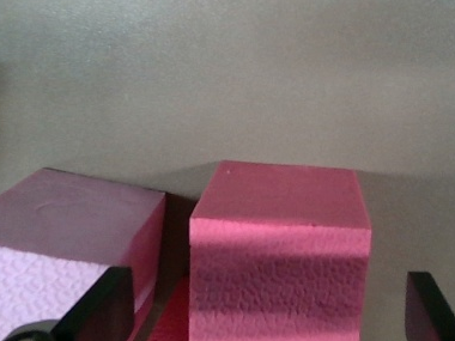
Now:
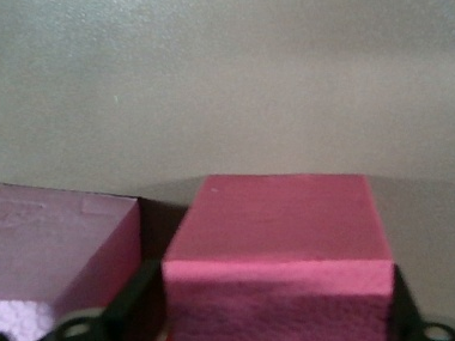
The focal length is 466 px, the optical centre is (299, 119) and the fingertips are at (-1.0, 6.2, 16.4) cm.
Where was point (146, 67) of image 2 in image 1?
[152, 70]
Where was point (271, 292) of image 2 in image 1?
[274, 249]
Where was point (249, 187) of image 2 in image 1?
[257, 172]
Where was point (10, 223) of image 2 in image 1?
[63, 202]
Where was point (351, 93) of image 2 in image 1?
[349, 100]
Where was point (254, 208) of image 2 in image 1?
[261, 187]
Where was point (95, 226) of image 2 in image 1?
[134, 211]
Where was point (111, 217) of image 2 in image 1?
[146, 205]
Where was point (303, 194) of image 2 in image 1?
[302, 180]
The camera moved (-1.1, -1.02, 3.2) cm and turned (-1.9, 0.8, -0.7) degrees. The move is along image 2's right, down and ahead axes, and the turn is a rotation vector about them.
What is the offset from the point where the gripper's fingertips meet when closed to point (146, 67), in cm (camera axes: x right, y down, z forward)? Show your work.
Match in image 1: (152, 70)
Lens distortion: small
Corrected for the turn = (152, 70) rotated by (1.9, -0.8, 0.7) degrees = (145, 52)
Disparity in y = 52 − 67 = -15 px
Pixels from centre = 52 − 119 = -67 px
Depth = (focal length × move down − pixels from centre × move ahead) / disparity = (466 × (-1.02) − (-67) × 3.2) / (-15) = (-475.32 − (-214.4)) / (-15) = -260.92 / (-15) = 17.4 cm
Right of the camera = (x − centre x) × depth / focal length = (146 − 299) × 17.4 / 466 = -5.7 cm
Down from the camera = (y − centre y) × depth / focal length = (67 − 119) × 17.4 / 466 = -1.9 cm
From the fingertips = (right, down, depth) − fingertips = (-5.7, -1.9, 17.4) − (-1.0, 6.2, 16.4) = (-4.7, -8.1, 1.0) cm
Is that point where the fingertips would close? no
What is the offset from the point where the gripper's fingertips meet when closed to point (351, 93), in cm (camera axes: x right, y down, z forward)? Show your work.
Match in image 1: (349, 100)
Lens distortion: small
Corrected for the turn = (349, 100) rotated by (1.9, -0.8, 0.7) degrees = (343, 85)
Disparity in x = 343 − 351 = -8 px, too small to triangulate
Depth by eye ≈ 16.9 cm
Right of the camera = (x − centre x) × depth / focal length = (351 − 299) × 16.9 / 466 = 1.9 cm
Down from the camera = (y − centre y) × depth / focal length = (93 − 119) × 16.9 / 466 = -0.9 cm
From the fingertips = (right, down, depth) − fingertips = (1.9, -0.9, 16.9) − (-1.0, 6.2, 16.4) = (2.9, -7.1, 0.5) cm
Is that point where the fingertips would close? no
